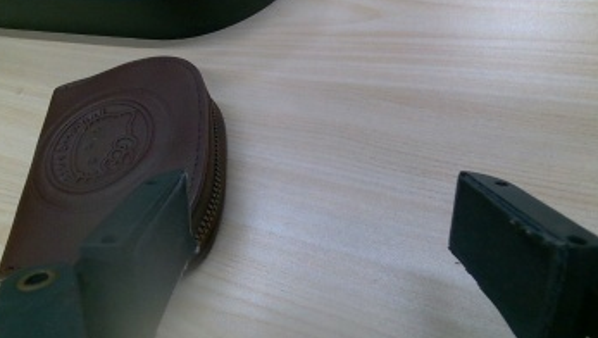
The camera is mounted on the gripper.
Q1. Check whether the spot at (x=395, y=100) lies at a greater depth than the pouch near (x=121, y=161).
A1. yes

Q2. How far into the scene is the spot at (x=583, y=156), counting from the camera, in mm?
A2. About 146 mm from the camera.

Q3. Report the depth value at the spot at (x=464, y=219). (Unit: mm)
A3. It's about 93 mm away.

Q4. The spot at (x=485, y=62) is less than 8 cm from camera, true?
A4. no

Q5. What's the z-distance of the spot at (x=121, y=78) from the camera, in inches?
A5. Maybe 6.9 in.

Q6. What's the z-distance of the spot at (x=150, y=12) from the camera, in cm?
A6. About 20.7 cm.

